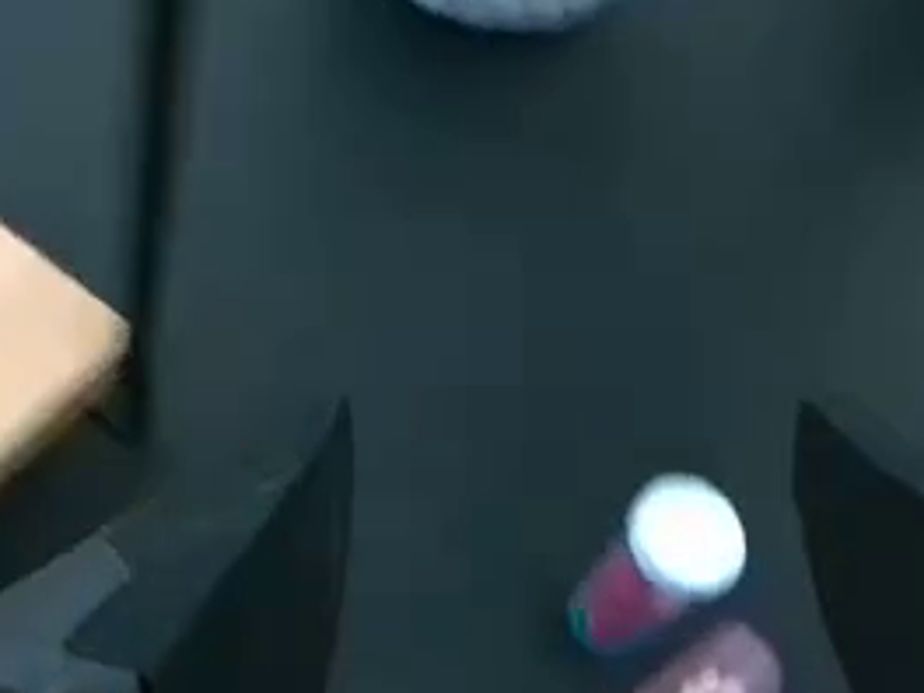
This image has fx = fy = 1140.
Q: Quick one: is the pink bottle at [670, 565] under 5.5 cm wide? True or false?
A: True
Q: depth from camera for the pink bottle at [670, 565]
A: About 25.8 cm from the camera.
